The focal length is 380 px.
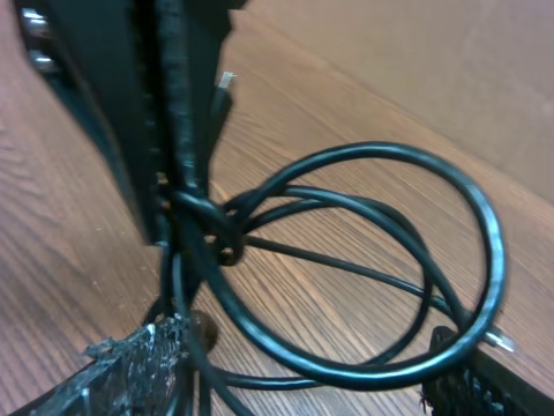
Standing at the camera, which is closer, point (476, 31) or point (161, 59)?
point (161, 59)

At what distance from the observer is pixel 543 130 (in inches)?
18.93

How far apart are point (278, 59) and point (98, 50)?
0.670 m

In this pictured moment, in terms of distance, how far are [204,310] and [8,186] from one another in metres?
0.260

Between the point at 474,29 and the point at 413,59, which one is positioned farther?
the point at 413,59

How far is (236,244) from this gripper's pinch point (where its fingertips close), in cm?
3.3

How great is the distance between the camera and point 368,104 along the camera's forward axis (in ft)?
2.067

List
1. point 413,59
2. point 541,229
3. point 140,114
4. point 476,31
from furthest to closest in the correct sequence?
point 413,59
point 476,31
point 541,229
point 140,114

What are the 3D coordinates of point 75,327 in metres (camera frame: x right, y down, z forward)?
(-0.164, 0.098, 0.317)

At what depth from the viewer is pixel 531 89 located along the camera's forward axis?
1.560ft

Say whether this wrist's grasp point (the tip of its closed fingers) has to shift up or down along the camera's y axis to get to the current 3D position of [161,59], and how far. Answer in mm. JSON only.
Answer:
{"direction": "up", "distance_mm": 72}

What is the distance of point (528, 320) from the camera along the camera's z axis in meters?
0.364

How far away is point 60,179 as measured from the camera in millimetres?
430

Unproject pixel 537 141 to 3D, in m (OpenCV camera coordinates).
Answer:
(0.362, -0.092, 0.492)

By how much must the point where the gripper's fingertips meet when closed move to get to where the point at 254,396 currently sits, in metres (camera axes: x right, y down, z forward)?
(-0.024, 0.113, 0.198)

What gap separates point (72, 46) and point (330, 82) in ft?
2.077

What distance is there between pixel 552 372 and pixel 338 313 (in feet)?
0.674

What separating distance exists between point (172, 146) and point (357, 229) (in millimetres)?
348

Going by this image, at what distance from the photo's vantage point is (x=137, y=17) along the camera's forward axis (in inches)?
3.68

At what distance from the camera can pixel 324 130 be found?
0.560 meters

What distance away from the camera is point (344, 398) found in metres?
0.298

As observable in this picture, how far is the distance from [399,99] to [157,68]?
2.021ft

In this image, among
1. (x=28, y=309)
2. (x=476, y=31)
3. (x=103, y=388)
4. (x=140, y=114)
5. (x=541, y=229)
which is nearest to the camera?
(x=103, y=388)

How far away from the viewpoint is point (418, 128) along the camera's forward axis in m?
0.596

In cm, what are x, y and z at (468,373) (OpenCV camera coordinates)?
(3.8, 3.3, 7.1)

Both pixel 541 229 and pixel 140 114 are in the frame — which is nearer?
pixel 140 114

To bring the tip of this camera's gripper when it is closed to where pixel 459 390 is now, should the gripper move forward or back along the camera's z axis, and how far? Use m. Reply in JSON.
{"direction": "back", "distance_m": 0.020}
